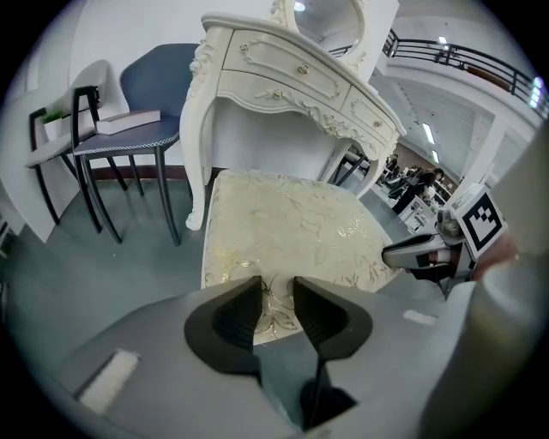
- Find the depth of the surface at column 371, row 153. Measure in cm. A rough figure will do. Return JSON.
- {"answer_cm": 51}
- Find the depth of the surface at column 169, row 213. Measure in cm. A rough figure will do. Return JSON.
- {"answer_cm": 37}
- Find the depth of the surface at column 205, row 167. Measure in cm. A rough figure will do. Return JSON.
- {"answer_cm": 69}
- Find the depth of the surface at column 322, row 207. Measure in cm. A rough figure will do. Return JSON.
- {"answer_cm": 20}
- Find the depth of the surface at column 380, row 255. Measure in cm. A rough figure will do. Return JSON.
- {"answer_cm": 18}
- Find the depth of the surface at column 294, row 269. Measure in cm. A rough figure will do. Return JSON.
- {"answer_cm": 13}
